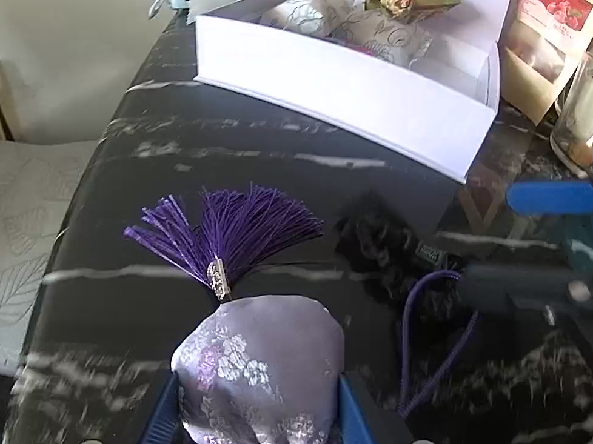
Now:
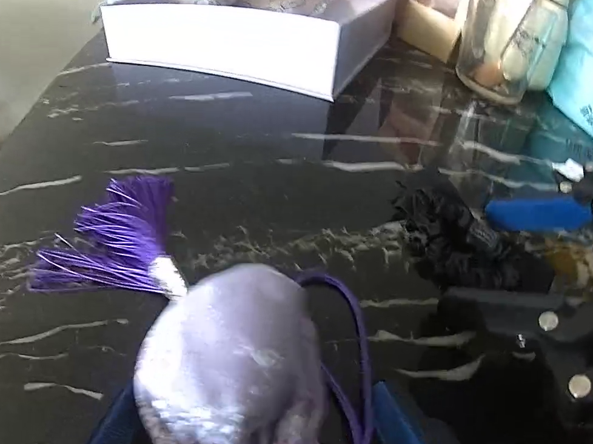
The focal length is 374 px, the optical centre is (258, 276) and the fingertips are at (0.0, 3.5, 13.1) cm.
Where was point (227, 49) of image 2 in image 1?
[345, 96]
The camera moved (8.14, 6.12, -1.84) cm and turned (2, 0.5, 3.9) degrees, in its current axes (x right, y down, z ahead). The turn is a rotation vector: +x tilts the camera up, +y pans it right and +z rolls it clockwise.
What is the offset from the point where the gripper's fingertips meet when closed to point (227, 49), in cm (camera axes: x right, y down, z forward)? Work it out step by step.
In image 1: (345, 96)
Lens distortion: too large to triangulate
Depth ~ 24.9 cm
Right of the camera ~ -2.3 cm
Down from the camera ~ -17.5 cm
From the fingertips = (right, down, depth) - fingertips = (-2.3, -17.5, 24.9) - (0.0, 3.5, 13.1) = (-2.3, -21.0, 11.8) cm
Is that point where the fingertips would close? no
